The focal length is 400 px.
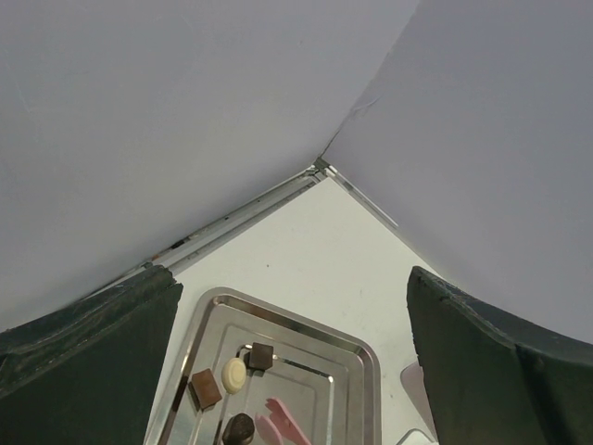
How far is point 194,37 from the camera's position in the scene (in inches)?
12.12

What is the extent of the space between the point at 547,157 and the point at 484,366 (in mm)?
646

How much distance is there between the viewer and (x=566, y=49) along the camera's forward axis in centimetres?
54.2

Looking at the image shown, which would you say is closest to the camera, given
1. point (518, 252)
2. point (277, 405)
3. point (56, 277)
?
point (56, 277)

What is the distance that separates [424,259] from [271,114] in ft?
1.46

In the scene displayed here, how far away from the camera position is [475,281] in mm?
769

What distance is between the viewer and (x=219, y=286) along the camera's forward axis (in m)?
0.51

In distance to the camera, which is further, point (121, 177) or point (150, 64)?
point (121, 177)

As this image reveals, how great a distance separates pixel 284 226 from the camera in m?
0.66

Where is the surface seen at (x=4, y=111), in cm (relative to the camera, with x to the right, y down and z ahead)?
(-17.0, -6.4, 23.3)

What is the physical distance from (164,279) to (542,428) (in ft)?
0.37

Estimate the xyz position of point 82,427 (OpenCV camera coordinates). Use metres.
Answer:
(-0.047, 0.045, 0.087)

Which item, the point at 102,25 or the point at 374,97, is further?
the point at 374,97

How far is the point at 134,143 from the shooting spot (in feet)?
1.13

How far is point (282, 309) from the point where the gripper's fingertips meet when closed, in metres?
0.40

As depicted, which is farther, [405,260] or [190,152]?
[405,260]

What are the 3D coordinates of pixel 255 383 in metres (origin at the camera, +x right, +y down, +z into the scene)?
(-0.048, 0.186, 0.461)

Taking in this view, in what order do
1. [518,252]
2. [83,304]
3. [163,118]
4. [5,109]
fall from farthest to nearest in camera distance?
1. [518,252]
2. [163,118]
3. [5,109]
4. [83,304]

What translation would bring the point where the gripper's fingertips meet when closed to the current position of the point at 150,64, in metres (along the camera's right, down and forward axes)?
(-0.103, -0.134, 0.144)

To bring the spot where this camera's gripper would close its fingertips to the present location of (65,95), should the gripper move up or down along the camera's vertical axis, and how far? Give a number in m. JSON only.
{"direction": "up", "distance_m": 0.100}

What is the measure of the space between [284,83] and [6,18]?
31.8 cm

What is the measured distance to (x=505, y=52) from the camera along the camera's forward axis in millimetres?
585

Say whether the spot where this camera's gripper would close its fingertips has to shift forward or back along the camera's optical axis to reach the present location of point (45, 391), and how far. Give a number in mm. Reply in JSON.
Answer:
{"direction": "back", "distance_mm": 74}

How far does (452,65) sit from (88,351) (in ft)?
2.23

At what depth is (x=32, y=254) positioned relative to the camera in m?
0.35

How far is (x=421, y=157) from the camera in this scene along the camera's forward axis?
2.398ft

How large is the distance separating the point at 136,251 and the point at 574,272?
0.68m
